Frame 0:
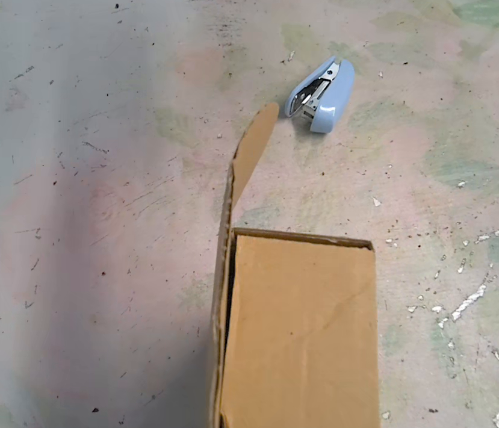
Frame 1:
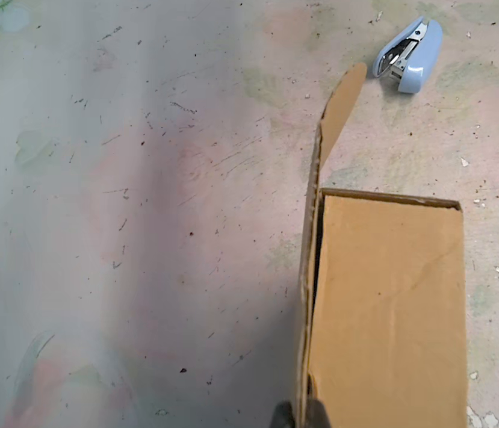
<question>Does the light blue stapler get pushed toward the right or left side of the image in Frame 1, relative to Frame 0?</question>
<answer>right</answer>
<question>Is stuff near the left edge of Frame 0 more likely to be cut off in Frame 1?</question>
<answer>no</answer>
